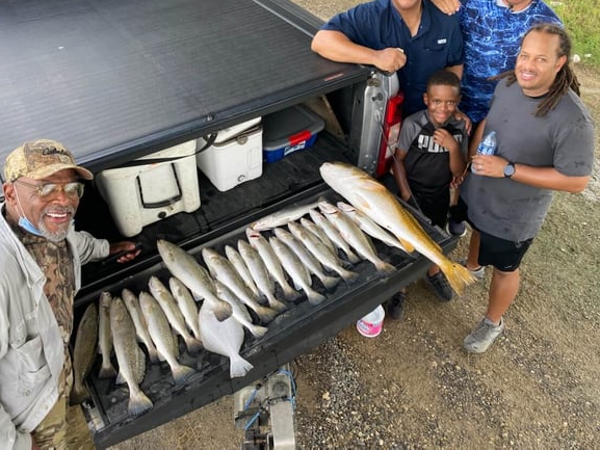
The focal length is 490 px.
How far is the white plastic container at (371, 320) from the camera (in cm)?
361.3
